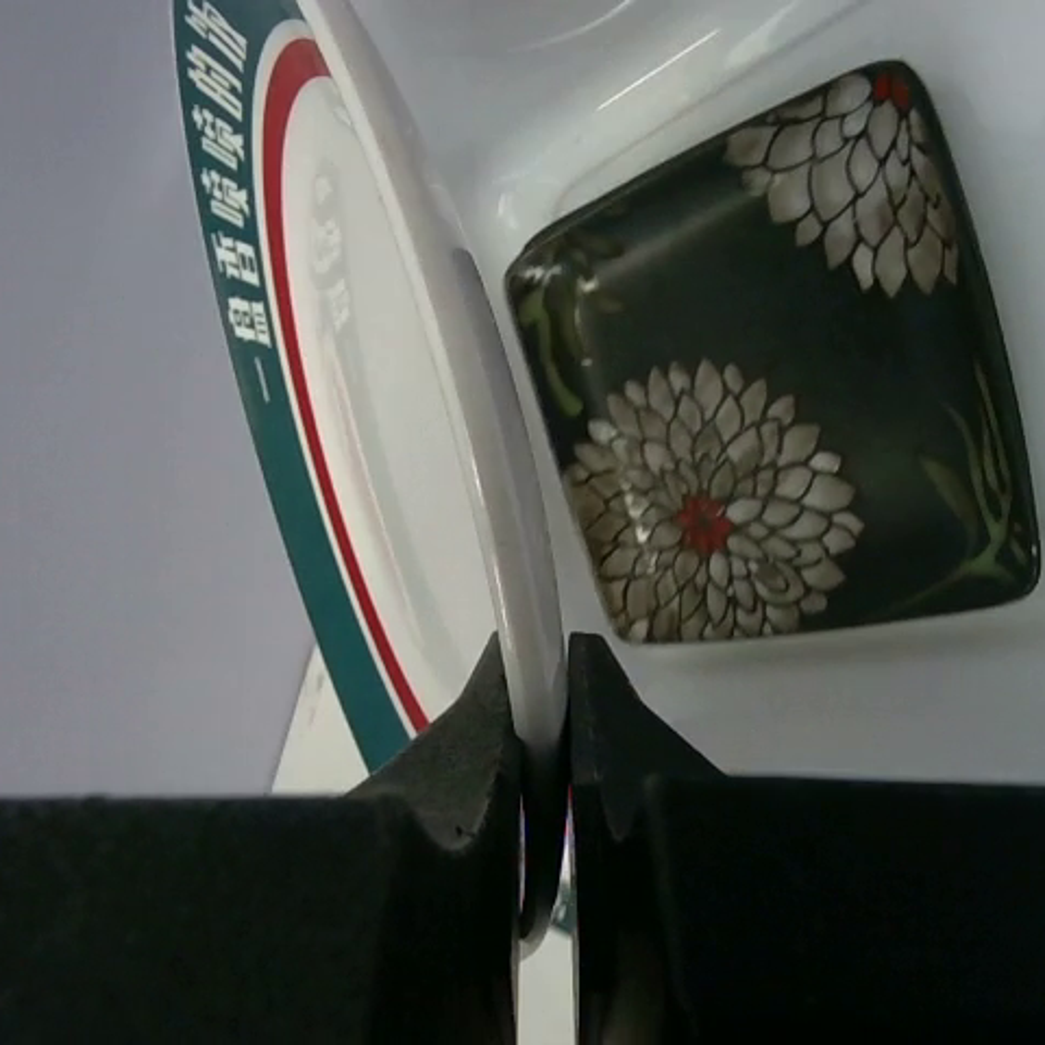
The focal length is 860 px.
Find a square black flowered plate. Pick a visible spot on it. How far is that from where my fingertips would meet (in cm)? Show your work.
Where the fingertips would meet: pixel (541, 663), depth ~ 14.9 cm
Square black flowered plate: pixel (763, 336), depth ~ 33.5 cm
Forward = object depth - fingertip depth = 33.5 - 14.9 = 18.6 cm
Right of the fingertips ~ 8.4 cm
Down from the fingertips ~ -9.9 cm
Distance = sqrt(forward**2 + right**2 + down**2) = sqrt(18.6**2 + 8.4**2 + (-9.9)**2) = 22.7 cm
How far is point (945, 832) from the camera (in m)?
0.034
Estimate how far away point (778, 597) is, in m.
0.353
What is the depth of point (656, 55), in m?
0.355
